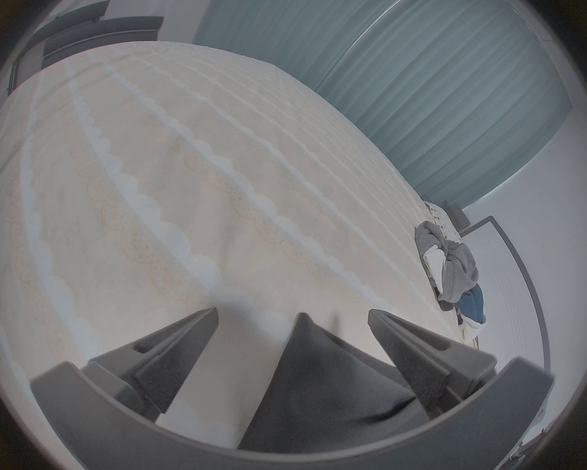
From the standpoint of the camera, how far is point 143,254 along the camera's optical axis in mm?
72

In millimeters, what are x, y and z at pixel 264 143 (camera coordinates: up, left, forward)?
(117, 37, 189)

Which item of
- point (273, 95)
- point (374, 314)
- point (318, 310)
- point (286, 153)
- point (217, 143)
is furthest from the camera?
point (273, 95)

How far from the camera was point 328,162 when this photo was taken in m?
0.27

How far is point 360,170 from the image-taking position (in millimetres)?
360

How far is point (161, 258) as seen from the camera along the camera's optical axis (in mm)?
78

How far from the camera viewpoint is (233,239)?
110 mm

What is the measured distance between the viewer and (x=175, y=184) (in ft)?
0.34

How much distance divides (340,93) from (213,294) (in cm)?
155.1

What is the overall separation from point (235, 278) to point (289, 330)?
0.05m

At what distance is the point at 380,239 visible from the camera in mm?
240

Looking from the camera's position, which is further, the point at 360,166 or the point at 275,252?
the point at 360,166

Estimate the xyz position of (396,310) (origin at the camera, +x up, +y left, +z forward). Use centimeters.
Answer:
(-9.8, -13.4, 18.0)

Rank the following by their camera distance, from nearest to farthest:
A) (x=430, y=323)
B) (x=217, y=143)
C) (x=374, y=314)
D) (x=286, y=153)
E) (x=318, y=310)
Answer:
(x=374, y=314) → (x=318, y=310) → (x=217, y=143) → (x=286, y=153) → (x=430, y=323)

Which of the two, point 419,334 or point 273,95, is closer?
point 419,334

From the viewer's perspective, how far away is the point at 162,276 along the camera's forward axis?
74 millimetres

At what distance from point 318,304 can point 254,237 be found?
0.237ft

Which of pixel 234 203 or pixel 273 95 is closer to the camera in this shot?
pixel 234 203

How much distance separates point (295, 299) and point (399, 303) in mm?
170

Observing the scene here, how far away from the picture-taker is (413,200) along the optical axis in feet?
2.20

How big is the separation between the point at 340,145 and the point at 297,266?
0.37 meters

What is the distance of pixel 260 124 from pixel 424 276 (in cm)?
43.1

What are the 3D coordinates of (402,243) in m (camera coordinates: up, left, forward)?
(-0.018, -0.221, 0.293)
